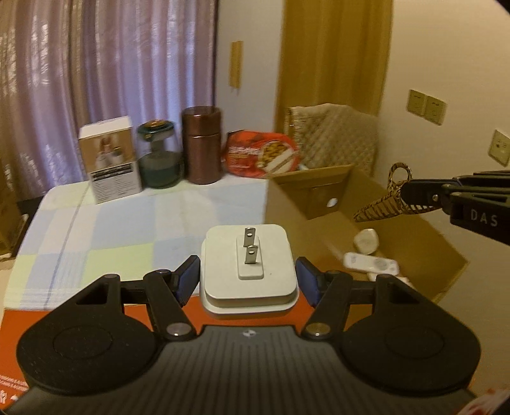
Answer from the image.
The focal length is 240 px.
I'm about to grab the white plug adapter at pixel x=248, y=281. How wide is it? [metres] Number only.
0.055
How far do you reckon the white plug adapter at pixel x=248, y=281 is from the cardboard box at pixel x=322, y=192? [metres] Number only.
0.403
Estimate the camera's range to the white plug adapter at pixel x=248, y=281. [metres] Number only.
0.127
